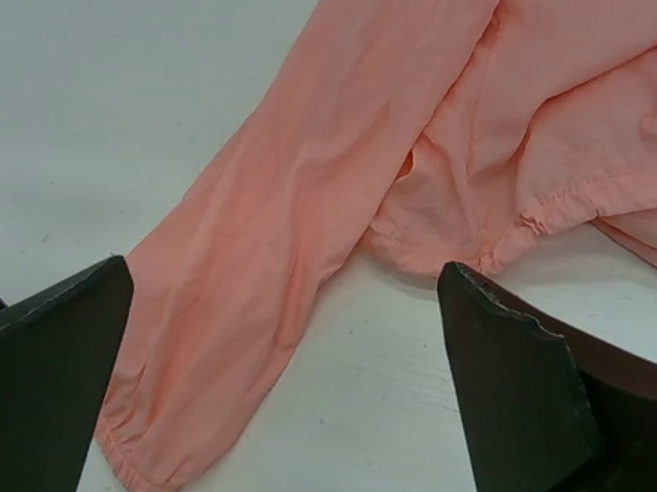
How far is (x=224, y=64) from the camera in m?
0.423

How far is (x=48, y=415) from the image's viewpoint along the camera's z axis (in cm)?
10.5

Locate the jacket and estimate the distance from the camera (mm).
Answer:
(604, 25), 304 mm

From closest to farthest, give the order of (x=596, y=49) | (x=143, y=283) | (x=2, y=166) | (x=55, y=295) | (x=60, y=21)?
(x=55, y=295) < (x=596, y=49) < (x=143, y=283) < (x=2, y=166) < (x=60, y=21)

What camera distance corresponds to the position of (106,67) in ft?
1.474

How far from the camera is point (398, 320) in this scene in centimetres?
32.2

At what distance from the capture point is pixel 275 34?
423 mm

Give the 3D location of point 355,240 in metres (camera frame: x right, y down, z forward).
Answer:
(0.014, -0.003, 0.314)

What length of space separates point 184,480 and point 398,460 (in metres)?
0.110

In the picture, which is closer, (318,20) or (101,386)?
(101,386)

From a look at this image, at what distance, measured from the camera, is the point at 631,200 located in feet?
0.909

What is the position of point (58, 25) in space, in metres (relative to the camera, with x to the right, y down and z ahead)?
(-0.235, -0.191, 0.483)

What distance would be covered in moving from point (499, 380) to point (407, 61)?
0.259 meters

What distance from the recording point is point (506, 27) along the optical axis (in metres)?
0.321

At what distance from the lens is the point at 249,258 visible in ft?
1.068

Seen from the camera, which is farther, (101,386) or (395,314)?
(395,314)

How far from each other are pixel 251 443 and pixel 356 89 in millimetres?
206

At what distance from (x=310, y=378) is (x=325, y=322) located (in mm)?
32

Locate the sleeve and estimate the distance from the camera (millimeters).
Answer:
(307, 205), 323 millimeters
